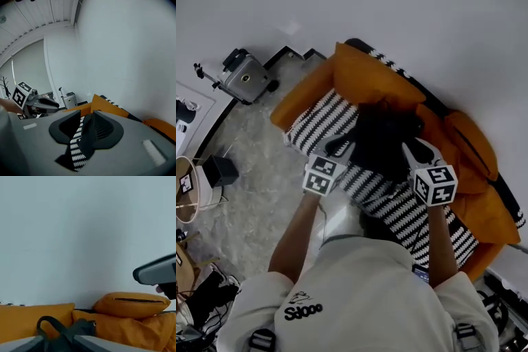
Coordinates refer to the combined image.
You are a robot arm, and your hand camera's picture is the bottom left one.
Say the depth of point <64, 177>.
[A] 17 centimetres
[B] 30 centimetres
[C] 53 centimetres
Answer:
[C] 53 centimetres
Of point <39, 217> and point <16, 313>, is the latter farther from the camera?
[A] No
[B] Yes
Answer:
[A] No
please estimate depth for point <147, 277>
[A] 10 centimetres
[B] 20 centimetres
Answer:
[B] 20 centimetres
